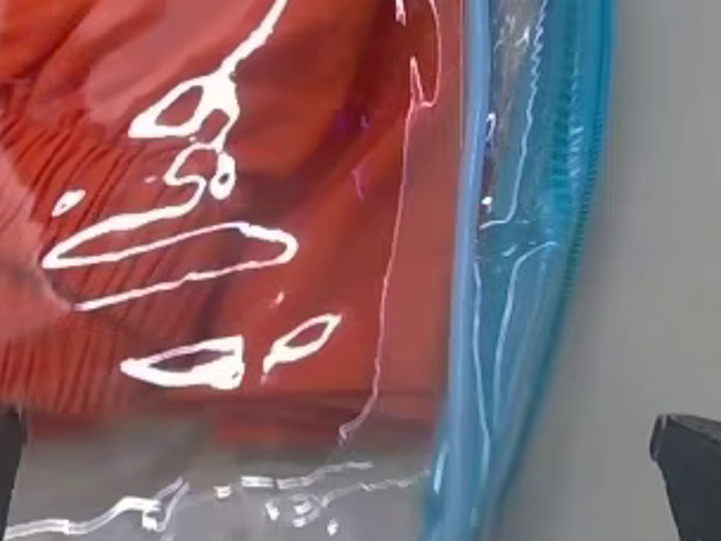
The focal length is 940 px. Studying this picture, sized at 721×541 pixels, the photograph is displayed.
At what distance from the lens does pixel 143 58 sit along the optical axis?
16.3 centimetres

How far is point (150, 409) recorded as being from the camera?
156mm

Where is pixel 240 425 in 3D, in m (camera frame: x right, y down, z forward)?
(-0.021, 0.027, 0.160)

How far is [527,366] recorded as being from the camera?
0.502 ft

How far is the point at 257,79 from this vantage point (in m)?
0.155

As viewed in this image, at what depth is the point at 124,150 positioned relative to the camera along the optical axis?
159 mm

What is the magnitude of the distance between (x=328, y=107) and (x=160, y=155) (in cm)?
2.9

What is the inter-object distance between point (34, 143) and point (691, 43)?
4.39 inches

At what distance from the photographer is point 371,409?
0.505 feet

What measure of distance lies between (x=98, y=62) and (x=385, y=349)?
7.2cm

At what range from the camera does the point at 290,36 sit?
15.4cm

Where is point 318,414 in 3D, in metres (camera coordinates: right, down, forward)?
(-0.007, 0.024, 0.156)

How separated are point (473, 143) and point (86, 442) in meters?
0.091

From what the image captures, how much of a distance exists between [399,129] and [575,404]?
53 mm

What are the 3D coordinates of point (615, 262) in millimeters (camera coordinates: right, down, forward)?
(40, -1, 154)

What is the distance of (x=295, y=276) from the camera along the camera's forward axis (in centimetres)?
15.4

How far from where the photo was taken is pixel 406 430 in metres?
0.156

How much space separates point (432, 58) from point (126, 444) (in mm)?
89
